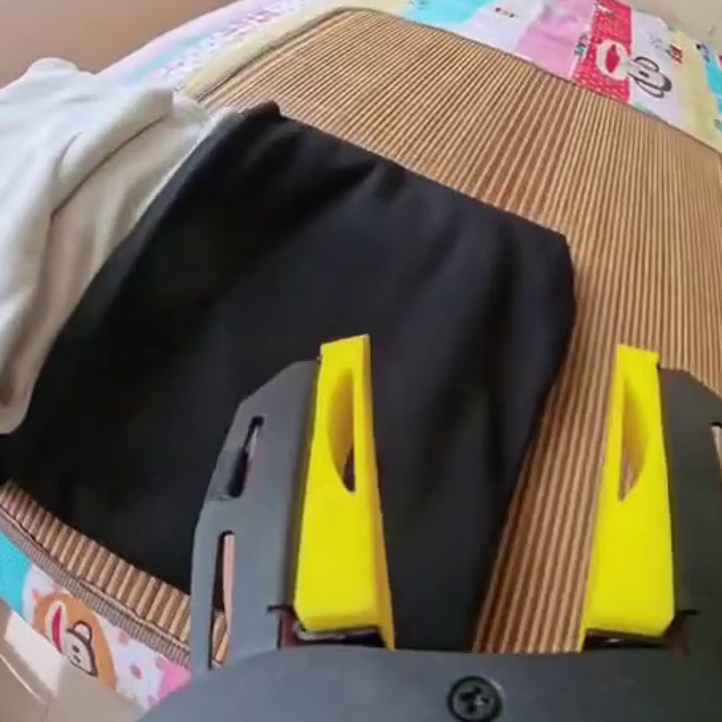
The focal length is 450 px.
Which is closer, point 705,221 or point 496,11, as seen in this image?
point 705,221

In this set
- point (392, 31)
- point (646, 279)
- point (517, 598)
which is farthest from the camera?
point (392, 31)

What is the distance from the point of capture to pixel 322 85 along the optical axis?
518mm

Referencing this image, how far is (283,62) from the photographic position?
0.544 metres

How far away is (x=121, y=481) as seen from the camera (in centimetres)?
26.0

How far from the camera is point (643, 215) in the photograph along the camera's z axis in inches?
17.35

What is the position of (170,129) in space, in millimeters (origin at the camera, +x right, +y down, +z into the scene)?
(-158, -173, 318)

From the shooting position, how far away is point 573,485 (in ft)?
0.959

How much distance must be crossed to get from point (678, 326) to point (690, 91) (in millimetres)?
714

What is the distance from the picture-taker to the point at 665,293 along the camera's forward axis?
384 millimetres

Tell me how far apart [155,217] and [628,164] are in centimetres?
55.4

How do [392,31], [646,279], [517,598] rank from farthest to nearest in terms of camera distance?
[392,31]
[646,279]
[517,598]

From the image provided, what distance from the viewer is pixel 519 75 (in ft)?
1.890

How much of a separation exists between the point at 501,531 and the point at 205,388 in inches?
8.38

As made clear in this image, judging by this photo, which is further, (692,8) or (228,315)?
(692,8)

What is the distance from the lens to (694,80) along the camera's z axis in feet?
2.278

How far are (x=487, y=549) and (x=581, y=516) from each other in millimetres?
82

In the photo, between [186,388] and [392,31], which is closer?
[186,388]

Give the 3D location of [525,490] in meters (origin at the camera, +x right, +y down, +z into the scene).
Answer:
(0.111, 0.092, 0.290)

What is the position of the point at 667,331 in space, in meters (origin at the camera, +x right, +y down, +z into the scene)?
(0.291, -0.029, 0.361)

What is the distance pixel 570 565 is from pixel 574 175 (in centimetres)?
43.3

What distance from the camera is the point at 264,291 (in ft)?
1.067

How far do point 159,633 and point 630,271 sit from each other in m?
0.501
